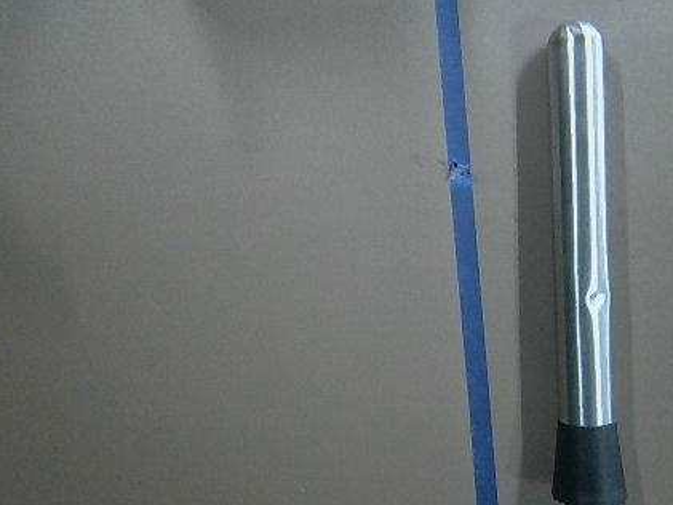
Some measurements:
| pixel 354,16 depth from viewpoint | 13 inches |
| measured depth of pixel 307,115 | 13 inches |
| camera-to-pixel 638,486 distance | 13 inches |
